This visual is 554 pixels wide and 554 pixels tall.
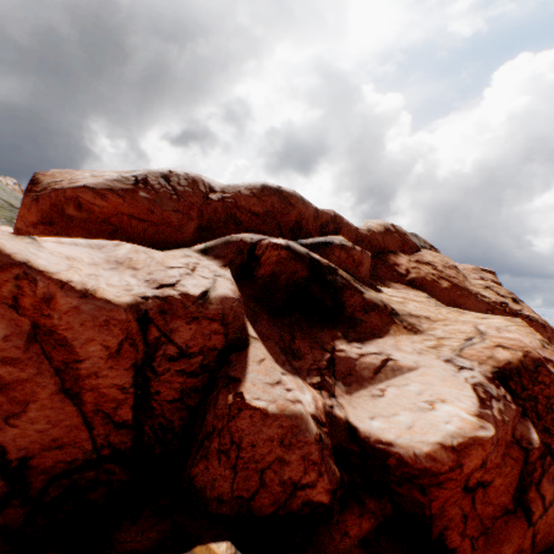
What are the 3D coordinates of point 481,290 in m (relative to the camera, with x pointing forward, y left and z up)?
(34.24, -17.24, -1.30)

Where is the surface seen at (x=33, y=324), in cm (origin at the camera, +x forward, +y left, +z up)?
(1301, 844, -167)

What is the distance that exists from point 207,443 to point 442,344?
1300 centimetres

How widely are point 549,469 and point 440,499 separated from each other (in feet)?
19.0

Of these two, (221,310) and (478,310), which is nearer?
(221,310)

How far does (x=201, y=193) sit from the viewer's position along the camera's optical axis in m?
26.3

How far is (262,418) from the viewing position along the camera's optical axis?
13128 mm

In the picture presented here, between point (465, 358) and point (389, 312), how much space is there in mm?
4594

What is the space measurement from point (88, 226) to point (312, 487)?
1885 cm

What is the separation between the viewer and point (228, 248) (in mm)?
21604

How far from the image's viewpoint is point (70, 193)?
72.7 feet

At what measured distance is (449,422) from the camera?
45.3 ft

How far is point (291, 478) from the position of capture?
12441 mm

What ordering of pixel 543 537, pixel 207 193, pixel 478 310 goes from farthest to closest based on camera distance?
1. pixel 478 310
2. pixel 207 193
3. pixel 543 537

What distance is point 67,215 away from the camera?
900 inches

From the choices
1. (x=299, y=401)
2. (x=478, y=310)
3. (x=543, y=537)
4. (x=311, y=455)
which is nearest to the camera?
(x=311, y=455)

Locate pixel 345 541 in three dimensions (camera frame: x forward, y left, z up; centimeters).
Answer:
(1205, -222, -857)

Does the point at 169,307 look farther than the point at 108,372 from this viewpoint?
Yes

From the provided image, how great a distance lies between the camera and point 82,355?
43.8 feet

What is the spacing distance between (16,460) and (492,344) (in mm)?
20977

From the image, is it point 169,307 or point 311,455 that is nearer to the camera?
point 311,455

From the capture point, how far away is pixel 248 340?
16.4 m

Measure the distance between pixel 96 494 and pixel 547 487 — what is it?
57.8ft
